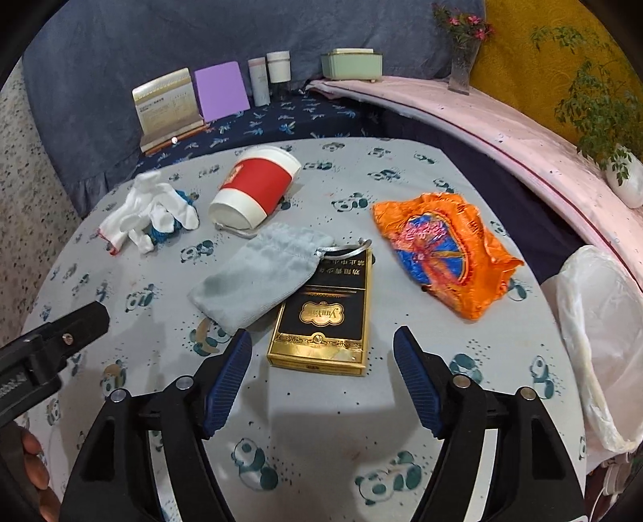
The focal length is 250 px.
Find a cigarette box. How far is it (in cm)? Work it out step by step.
Pixel: (322, 317)
Edges: (282, 306), (368, 312)
Size in the image = sqrt((368 - 282)^2 + (312 - 306)^2) = 86 px
True size ≈ 5.2 cm
Depth = focal length * true size / size in the image = 250 * 5.2 / 86 = 15.1 cm
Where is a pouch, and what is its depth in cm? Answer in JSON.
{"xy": [261, 273], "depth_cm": 17.5}
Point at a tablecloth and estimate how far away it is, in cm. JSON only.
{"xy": [402, 169], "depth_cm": 28.3}
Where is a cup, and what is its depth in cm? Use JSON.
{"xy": [257, 187], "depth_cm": 21.4}
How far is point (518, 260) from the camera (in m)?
0.14
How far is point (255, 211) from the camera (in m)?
0.21
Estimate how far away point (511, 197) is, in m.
0.40
